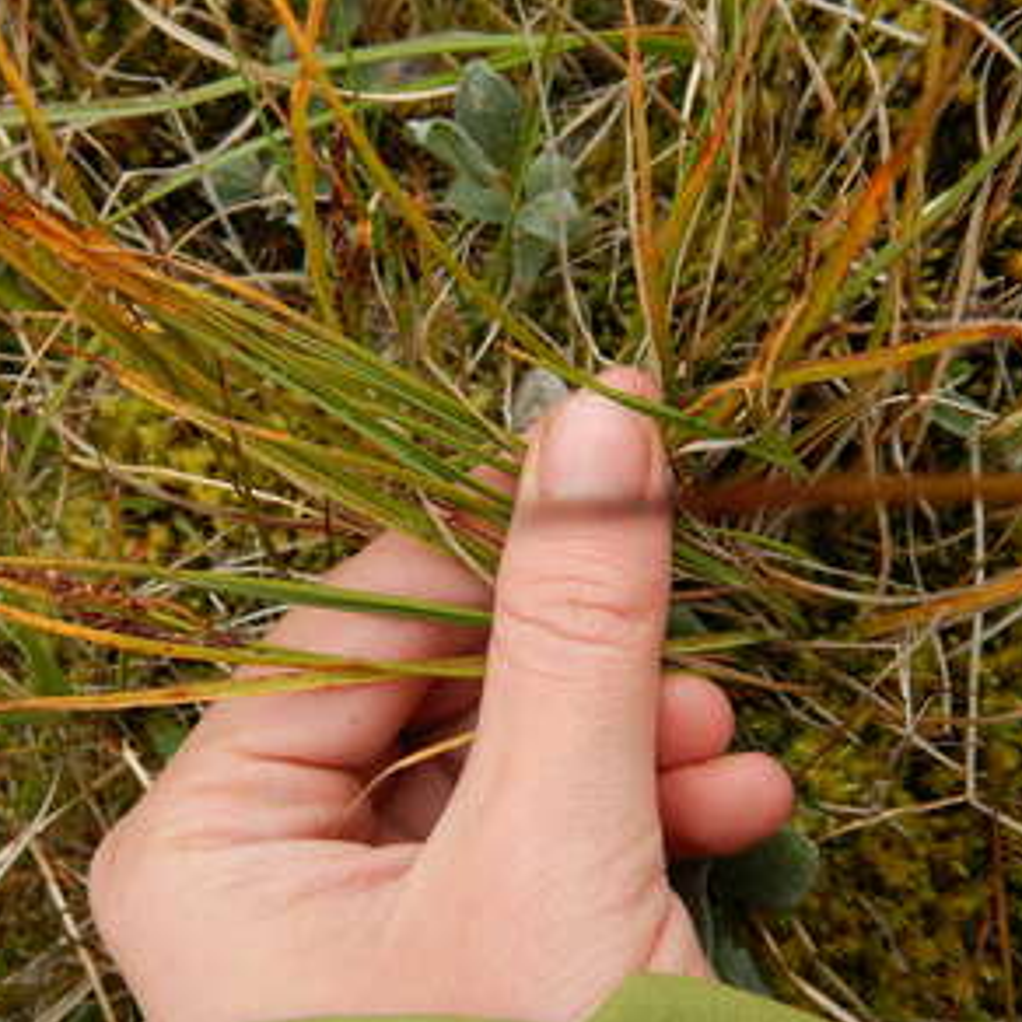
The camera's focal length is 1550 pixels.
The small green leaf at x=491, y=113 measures 0.9 centimetres across.
